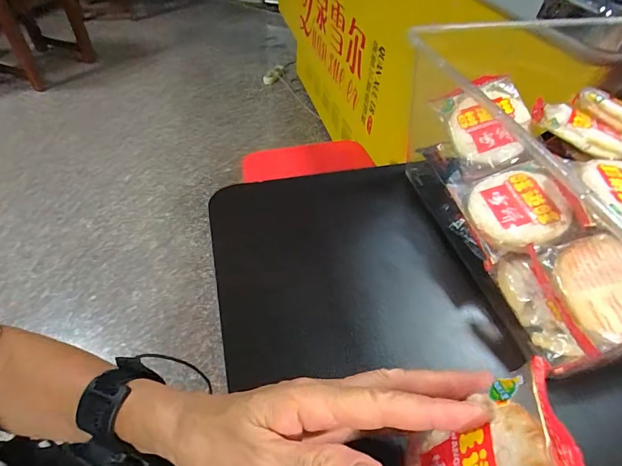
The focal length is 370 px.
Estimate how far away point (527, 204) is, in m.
0.315
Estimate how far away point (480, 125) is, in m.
0.361
